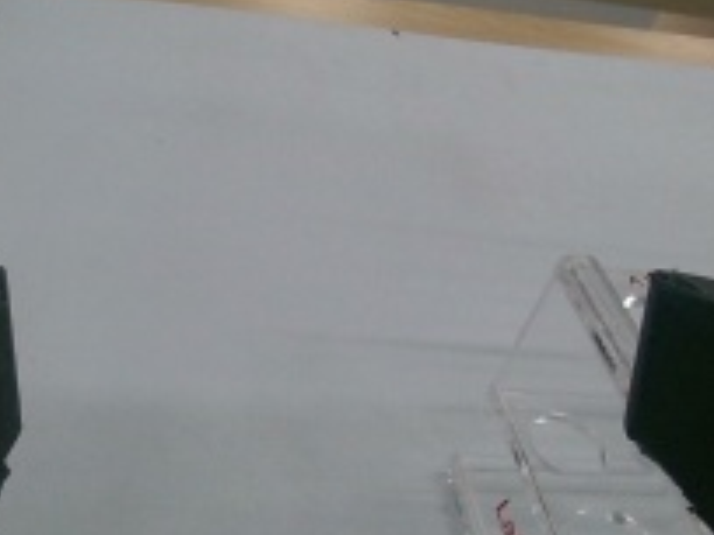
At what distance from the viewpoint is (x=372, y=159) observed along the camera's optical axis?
0.311 metres

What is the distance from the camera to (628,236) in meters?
0.313

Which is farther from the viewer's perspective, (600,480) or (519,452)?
(600,480)

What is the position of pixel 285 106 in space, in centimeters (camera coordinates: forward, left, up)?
(32.8, 3.2, 6.9)

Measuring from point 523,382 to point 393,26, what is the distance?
1.006 ft

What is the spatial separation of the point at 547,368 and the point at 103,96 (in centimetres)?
19.9

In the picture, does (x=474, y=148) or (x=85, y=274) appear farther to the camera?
(x=474, y=148)

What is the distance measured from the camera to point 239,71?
0.342 metres

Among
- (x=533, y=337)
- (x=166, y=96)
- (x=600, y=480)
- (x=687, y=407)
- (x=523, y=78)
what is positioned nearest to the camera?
(x=687, y=407)

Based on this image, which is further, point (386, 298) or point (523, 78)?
point (523, 78)

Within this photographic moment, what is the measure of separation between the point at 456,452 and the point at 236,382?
0.203ft

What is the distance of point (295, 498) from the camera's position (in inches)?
7.19

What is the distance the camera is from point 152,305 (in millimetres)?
219

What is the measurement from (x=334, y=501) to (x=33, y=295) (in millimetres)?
104

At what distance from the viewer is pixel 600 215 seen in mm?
319

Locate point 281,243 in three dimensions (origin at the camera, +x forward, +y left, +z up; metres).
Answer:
(0.256, 0.026, 0.008)

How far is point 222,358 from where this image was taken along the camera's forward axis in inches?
8.30

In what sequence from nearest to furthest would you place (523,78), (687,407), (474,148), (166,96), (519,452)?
(687,407), (519,452), (166,96), (474,148), (523,78)

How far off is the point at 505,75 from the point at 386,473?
0.266 metres

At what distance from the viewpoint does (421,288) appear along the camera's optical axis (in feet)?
0.842

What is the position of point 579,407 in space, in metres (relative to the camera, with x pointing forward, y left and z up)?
(0.226, -0.062, -0.040)

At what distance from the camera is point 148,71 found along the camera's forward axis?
0.324 meters

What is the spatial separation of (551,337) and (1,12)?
0.280 meters
